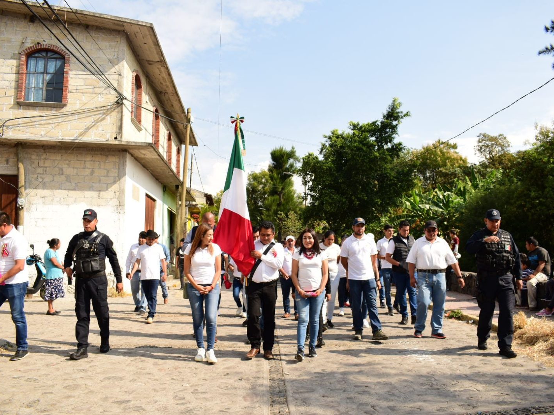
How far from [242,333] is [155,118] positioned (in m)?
13.7

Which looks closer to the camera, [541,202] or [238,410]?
[238,410]

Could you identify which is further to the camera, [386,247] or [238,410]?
[386,247]

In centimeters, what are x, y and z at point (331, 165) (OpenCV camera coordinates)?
(317, -240, 2724)

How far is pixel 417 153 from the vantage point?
4990 cm

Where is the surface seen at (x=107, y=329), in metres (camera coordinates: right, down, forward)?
(-2.49, 1.80, 7.00)

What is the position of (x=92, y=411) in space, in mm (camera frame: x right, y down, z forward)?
(-1746, 1927, 4500)

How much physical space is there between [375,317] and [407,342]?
24.9 inches

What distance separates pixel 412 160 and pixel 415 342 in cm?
2207

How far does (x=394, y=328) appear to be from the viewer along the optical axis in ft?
28.8

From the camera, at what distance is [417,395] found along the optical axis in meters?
4.88

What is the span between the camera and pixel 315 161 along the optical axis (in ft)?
91.7

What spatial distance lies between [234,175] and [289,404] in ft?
14.0

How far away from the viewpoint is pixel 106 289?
6867 mm

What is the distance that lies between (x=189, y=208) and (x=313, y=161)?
8334mm

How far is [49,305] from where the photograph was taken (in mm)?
10429

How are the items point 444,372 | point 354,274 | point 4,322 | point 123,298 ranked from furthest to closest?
point 123,298
point 4,322
point 354,274
point 444,372

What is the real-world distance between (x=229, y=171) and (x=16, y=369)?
426 centimetres

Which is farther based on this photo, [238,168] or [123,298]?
[123,298]

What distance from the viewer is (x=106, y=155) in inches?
584

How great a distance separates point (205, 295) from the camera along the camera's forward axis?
6.51m

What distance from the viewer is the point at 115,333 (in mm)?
8538

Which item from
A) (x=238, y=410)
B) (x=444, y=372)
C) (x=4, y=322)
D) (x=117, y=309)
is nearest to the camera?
(x=238, y=410)
